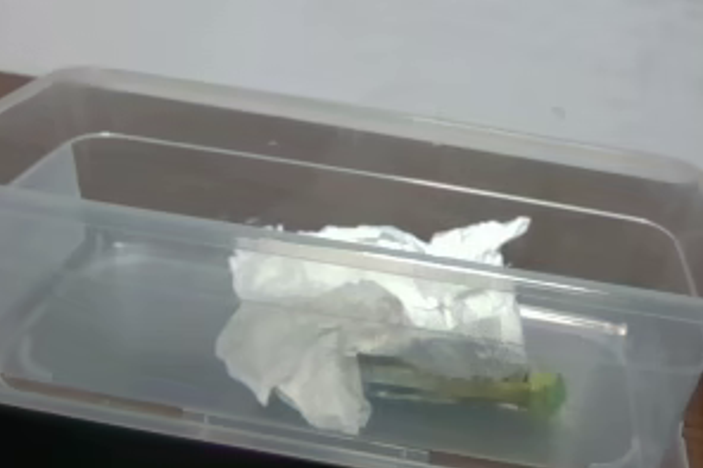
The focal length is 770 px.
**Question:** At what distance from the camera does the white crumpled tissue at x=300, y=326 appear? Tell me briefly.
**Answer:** The camera sees the white crumpled tissue at x=300, y=326 at a depth of 305 mm.

